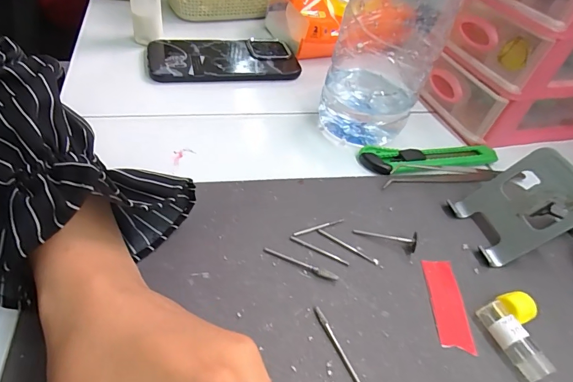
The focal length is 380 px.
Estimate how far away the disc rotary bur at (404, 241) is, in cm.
27.4
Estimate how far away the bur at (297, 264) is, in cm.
25.4
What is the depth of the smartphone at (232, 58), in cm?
44.6
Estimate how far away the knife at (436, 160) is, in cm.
34.9
